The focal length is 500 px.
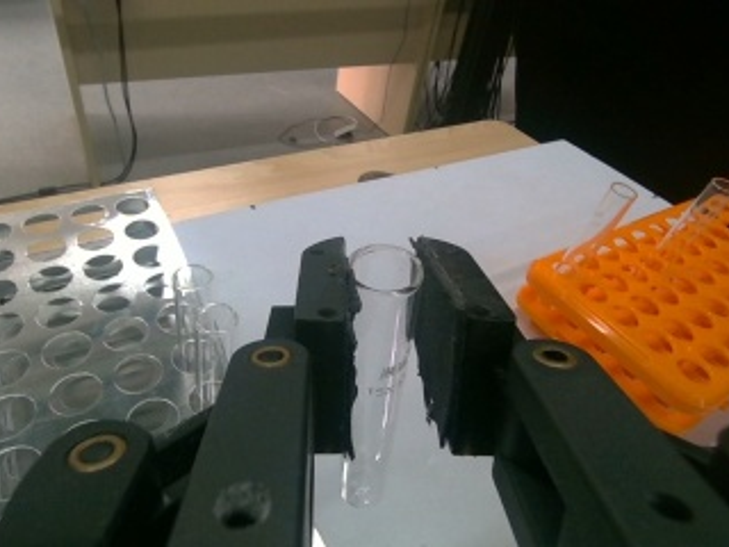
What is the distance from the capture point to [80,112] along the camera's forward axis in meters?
1.382

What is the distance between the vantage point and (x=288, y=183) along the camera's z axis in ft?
1.592

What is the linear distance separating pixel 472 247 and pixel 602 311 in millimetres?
131

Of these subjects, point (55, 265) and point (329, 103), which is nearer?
point (55, 265)

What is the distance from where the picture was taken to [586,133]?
1.284 m

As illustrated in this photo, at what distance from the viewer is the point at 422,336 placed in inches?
3.94

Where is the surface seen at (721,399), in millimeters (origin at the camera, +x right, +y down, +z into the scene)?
(189, 67, 275)

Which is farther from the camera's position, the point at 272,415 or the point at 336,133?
the point at 336,133

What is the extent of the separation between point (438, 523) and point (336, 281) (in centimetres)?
20.0

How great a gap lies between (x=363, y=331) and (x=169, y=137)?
188.2 cm

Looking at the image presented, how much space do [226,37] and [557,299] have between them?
54.18 inches

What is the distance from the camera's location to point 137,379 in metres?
0.193

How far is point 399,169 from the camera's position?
21.10 inches

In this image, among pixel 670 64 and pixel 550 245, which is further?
pixel 670 64

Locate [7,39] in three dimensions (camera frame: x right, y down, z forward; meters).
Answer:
(-1.780, -1.167, 2.330)

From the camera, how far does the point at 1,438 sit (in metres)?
0.167

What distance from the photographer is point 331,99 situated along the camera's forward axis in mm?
2219

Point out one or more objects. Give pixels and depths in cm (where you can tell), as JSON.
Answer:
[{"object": "clear test tube", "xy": [379, 365]}, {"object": "metal rack", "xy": [51, 343], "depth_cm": 19.9}]
